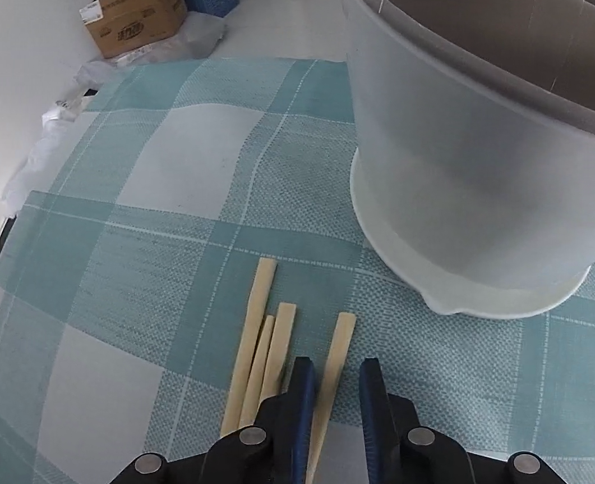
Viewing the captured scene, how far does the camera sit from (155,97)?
8.54 inches

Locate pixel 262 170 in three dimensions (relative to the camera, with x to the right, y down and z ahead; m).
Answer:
(-0.018, -0.036, 0.169)

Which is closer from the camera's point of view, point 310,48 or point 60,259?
point 60,259

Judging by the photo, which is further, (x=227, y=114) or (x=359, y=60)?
(x=227, y=114)

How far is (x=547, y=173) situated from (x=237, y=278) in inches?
4.82

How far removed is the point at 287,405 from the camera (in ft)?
0.290

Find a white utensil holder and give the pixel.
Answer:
(498,159)

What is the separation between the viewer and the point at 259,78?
0.206m

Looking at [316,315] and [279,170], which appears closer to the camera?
[316,315]

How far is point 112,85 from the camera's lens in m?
0.240

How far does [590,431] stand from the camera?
0.287 ft

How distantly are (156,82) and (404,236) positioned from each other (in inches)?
8.61

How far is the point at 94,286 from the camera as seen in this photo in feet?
0.516

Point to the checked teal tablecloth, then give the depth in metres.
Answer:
(150, 237), 0.164 metres

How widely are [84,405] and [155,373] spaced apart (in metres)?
0.047

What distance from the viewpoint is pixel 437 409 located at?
0.354ft

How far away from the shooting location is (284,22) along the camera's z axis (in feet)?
3.275

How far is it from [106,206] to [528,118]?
0.199 meters

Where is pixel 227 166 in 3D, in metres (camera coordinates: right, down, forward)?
(-0.036, -0.039, 0.174)
